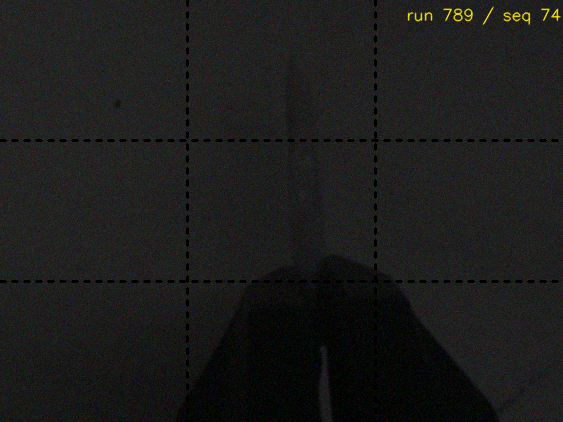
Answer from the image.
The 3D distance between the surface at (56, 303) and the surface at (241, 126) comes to 5.1 centimetres.
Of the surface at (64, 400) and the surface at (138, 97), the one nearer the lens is the surface at (64, 400).
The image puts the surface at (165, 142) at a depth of 12.3 centimetres.
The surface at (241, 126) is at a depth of 12.6 centimetres.
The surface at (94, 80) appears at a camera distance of 12.6 centimetres.
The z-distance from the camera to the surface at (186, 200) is 11.9 centimetres.
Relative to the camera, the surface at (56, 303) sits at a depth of 10.7 centimetres.
